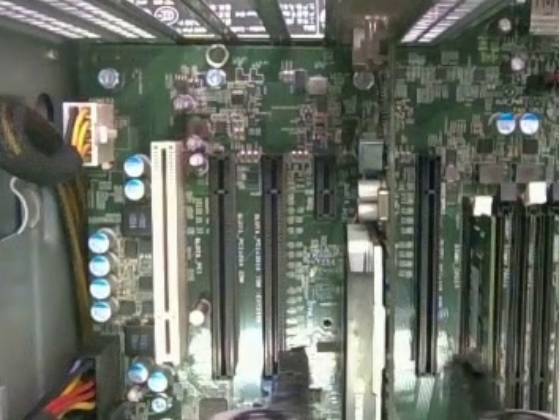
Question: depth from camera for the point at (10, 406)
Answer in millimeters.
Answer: 216

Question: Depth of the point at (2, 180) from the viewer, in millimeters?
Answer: 209

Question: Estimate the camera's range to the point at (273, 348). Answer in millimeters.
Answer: 258

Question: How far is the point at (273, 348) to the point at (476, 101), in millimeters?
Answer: 129

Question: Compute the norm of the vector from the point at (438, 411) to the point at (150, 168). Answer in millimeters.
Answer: 154

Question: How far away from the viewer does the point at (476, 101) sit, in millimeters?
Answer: 240

